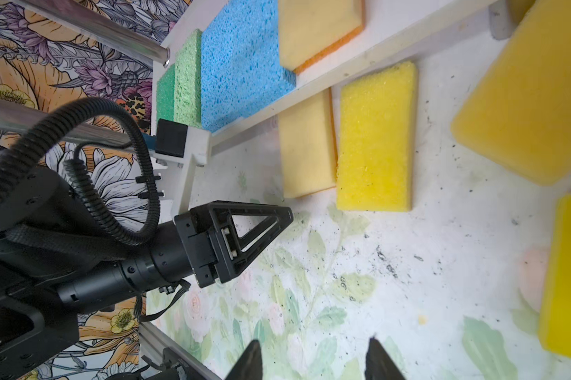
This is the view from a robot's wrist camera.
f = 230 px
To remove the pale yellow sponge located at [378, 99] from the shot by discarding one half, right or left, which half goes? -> right
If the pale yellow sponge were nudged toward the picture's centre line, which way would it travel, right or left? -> left
